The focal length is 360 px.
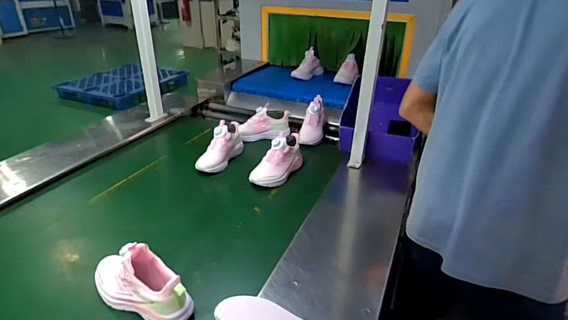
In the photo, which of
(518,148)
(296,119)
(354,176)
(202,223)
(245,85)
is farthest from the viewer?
(245,85)

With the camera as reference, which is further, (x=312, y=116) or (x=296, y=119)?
(x=296, y=119)

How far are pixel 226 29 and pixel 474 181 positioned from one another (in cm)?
198.4

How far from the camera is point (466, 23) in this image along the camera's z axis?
0.682m

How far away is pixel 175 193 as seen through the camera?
3.480ft

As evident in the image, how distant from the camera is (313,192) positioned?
1.064m

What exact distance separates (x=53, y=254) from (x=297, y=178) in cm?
69.5

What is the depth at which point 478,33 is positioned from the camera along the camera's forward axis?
64.4cm

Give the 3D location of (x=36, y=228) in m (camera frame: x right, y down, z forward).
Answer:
(-0.644, 0.179, 0.917)

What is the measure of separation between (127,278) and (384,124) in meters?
1.006

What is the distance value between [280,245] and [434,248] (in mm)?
360

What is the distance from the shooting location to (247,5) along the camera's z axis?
6.145ft

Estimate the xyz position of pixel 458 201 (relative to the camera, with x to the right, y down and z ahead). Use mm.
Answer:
(348, 82, 714)

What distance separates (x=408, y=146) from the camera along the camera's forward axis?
1163 mm

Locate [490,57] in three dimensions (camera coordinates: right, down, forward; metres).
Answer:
(0.358, -0.179, 0.624)

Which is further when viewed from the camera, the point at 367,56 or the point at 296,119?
the point at 296,119

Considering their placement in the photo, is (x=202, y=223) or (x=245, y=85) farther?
(x=245, y=85)

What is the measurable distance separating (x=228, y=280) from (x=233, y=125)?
0.620 m

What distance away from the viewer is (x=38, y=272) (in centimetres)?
79.5

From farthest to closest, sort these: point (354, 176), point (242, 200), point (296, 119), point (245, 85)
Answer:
1. point (245, 85)
2. point (296, 119)
3. point (354, 176)
4. point (242, 200)

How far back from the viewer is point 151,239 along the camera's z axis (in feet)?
2.920

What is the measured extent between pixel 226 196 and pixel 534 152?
77.1 centimetres

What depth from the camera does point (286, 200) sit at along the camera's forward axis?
105.0 cm
